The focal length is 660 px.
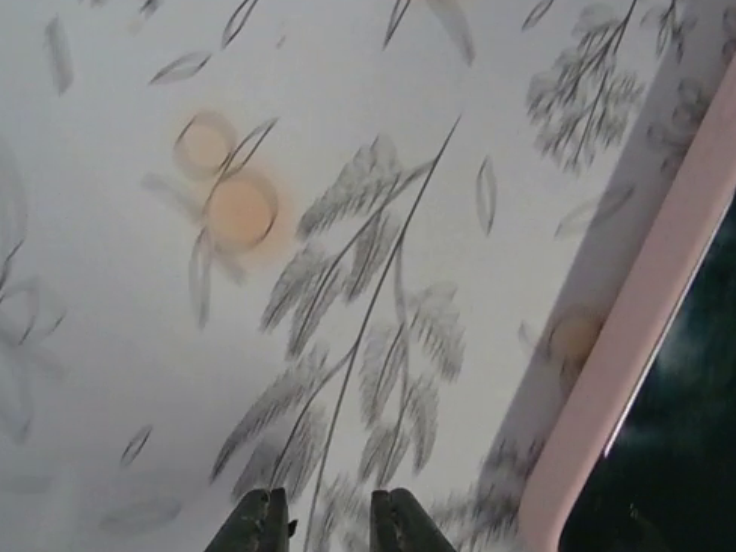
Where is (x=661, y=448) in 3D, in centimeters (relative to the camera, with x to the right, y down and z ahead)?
(5.0, 3.0, 11.5)

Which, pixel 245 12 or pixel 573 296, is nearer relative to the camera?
pixel 245 12

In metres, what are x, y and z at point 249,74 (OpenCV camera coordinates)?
(-0.017, -0.029, 0.094)

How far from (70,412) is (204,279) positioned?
31 mm

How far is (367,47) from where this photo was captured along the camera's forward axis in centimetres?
9.7

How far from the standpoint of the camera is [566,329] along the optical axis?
11.5 centimetres

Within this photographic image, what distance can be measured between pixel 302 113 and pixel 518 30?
3.5 centimetres

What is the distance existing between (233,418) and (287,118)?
4.9 centimetres

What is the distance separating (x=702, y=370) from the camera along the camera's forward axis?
0.11 metres

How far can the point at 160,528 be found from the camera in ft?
0.36

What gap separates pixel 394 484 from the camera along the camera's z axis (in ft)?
0.38

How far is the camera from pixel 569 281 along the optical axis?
4.42 inches

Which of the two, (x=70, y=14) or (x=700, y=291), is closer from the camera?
(x=70, y=14)

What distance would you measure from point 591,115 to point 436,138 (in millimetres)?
25

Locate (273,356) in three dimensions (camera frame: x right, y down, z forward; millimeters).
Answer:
(-16, 13, 106)

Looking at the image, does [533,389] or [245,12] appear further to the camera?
[533,389]

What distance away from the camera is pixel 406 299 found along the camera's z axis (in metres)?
0.11

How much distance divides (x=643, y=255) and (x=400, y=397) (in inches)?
1.86

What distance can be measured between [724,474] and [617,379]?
0.03 metres

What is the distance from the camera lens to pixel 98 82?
91mm

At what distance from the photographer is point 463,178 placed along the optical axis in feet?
0.34
